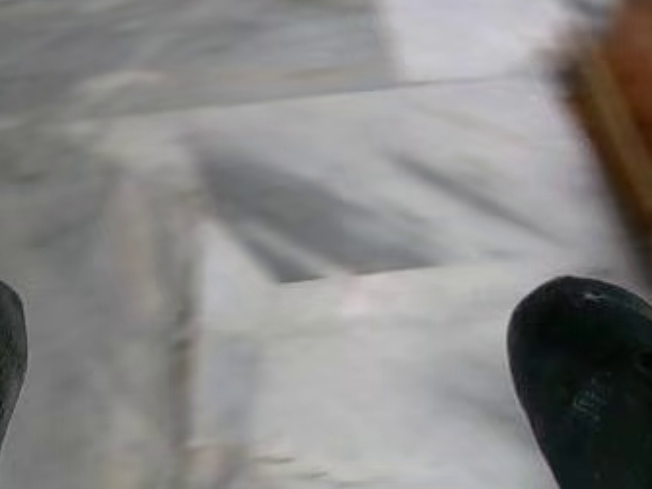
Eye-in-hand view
Please report the distance between the lens and pixel (612, 419).
[A] 0.017m
[B] 0.081m
[C] 0.037m

[B] 0.081m

how much further is pixel (250, 158) than pixel (164, 357) from the cam
[A] 0.357m
[B] 0.164m
[C] 0.075m
[D] 0.781m

[B] 0.164m

i need the depth for pixel (296, 285)
[A] 0.904m
[B] 1.909m

[A] 0.904m

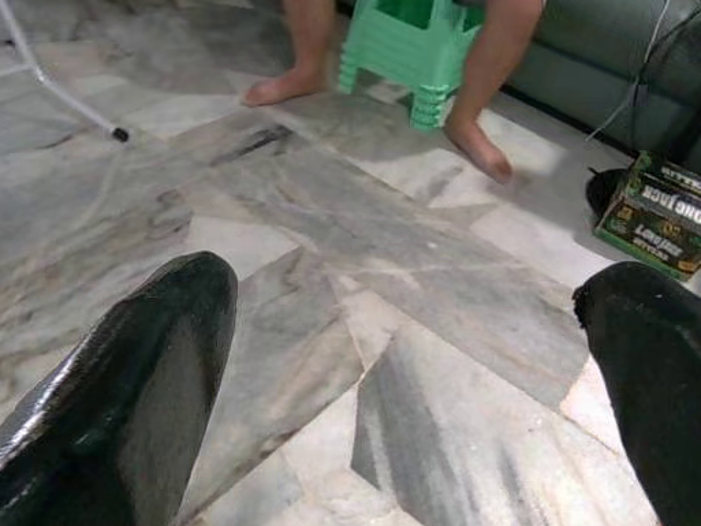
Please report the distance between the lens and pixel (682, 407).
[A] 0.070m
[B] 0.140m

[A] 0.070m

i need the depth for pixel (381, 114)
[A] 0.376m
[B] 0.192m
[C] 1.446m
[D] 0.738m

[C] 1.446m

